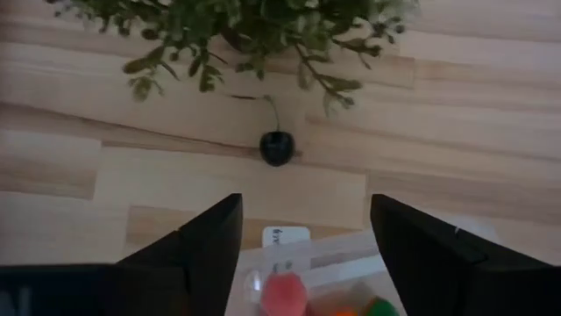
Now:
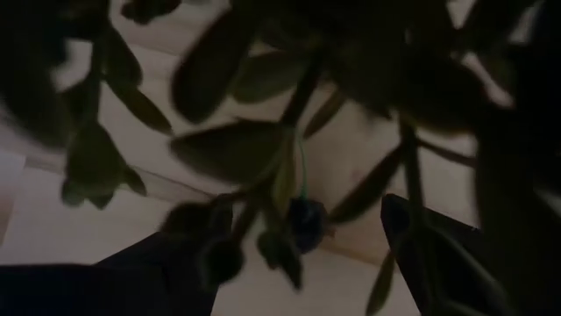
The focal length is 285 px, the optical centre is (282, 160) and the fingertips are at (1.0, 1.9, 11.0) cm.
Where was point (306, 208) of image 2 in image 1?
[281, 138]
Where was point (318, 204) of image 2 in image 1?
[290, 134]
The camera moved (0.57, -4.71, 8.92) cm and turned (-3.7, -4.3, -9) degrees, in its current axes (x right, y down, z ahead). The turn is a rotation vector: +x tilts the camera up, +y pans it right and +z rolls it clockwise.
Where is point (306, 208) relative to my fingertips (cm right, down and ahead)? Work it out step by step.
Same point in image 1: (281, 138)
Lens distortion: small
With the camera's turn undone = (281, 138) rotated by (3.7, 4.3, 9) degrees = (307, 121)
Shift in y = 121 - 208 = -87 px
Pixels from centre = 121 - 160 = -39 px
Depth = (focal length × move down - pixels from centre × move ahead) / shift = (285 × (-4.71) - (-39) × 8.92) / (-87) = (-1342.35 - (-347.88)) / (-87) = -994.47 / (-87) = 11.4 cm
Right of the camera = (x - centre x) × depth / focal length = (306 - 282) × 11.4 / 285 = 1.0 cm
Down from the camera = (y - centre y) × depth / focal length = (208 - 160) × 11.4 / 285 = 1.9 cm
Offset = (right, down, depth) - fingertips = (1.0, 1.9, 11.4) - (1.0, 1.9, 11.0) = (0.0, 0.0, 0.4) cm
Between the fingers? yes
